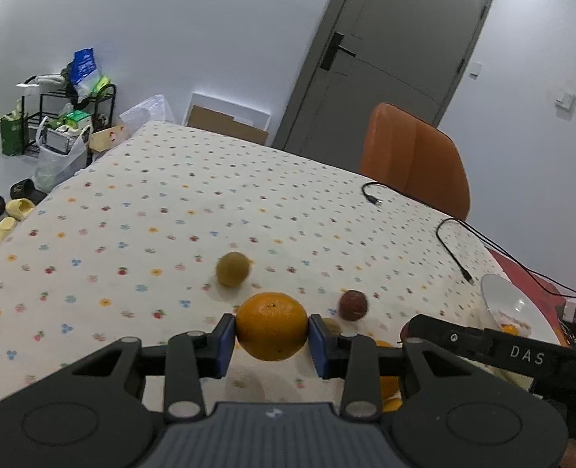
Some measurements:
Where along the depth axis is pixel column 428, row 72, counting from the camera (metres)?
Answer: 1.461 meters
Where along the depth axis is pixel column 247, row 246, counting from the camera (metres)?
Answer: 0.273 meters
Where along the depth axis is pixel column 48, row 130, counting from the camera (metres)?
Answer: 1.134 meters
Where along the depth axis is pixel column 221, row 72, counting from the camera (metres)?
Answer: 1.457 meters
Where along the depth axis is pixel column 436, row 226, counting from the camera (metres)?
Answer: 0.524 meters
